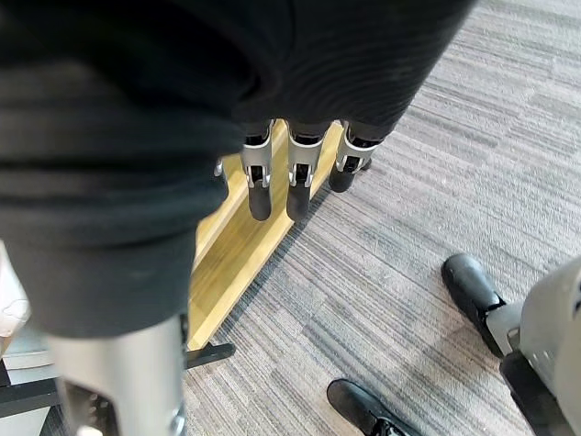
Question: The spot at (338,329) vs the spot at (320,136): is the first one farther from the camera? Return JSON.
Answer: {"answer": true}

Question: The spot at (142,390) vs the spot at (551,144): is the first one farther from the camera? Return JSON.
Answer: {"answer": false}

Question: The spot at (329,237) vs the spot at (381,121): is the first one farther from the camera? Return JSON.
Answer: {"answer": true}

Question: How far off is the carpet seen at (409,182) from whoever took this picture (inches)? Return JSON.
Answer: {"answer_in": 22.7}

